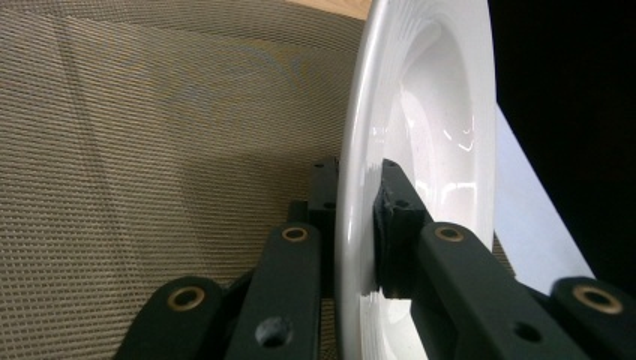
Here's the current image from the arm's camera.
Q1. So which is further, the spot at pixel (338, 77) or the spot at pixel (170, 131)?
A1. The spot at pixel (338, 77).

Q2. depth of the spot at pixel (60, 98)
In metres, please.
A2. 0.15 m.

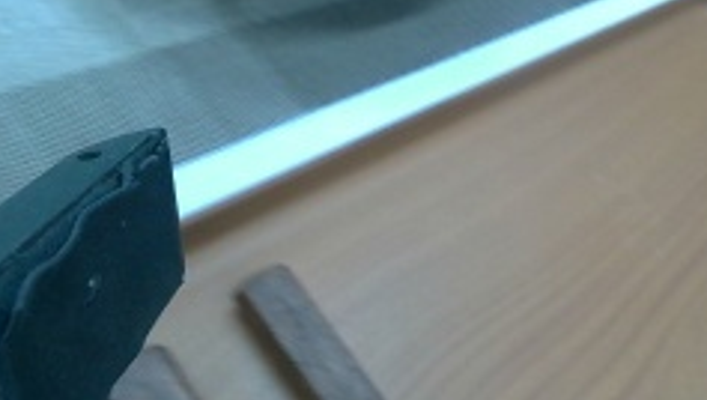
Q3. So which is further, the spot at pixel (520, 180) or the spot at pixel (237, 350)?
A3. The spot at pixel (520, 180).

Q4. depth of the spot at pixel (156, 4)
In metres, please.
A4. 0.25 m.

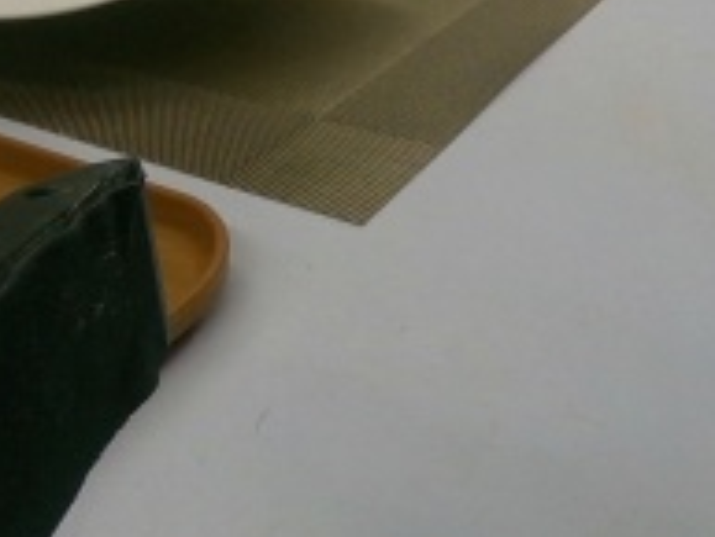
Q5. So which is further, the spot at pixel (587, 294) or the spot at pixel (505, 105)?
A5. The spot at pixel (505, 105).

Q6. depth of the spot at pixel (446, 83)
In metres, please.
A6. 0.32 m.

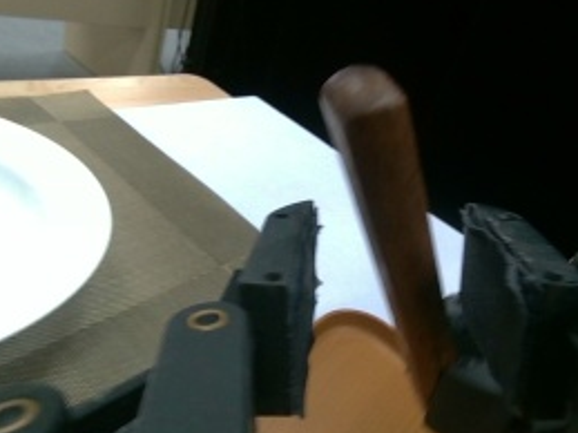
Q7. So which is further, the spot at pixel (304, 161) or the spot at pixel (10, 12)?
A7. The spot at pixel (10, 12).

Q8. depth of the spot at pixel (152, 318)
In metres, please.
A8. 0.29 m.

